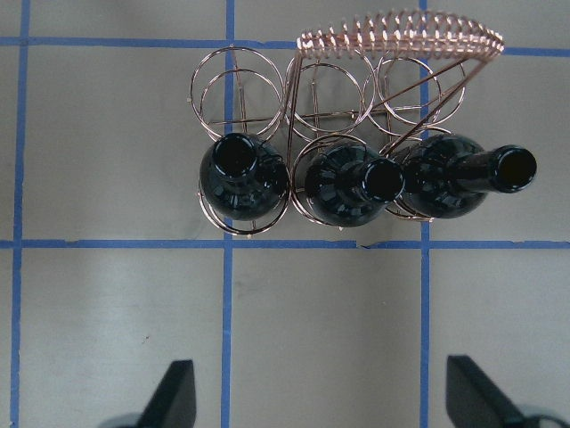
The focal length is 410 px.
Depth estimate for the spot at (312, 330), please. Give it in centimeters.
49.3 cm.
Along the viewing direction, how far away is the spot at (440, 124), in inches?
19.9 in.
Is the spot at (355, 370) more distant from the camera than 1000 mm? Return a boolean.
False
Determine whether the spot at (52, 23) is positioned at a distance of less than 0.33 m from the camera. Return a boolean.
False
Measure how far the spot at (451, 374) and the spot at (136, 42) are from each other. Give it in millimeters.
494 mm.
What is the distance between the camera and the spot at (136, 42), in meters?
0.489 m.
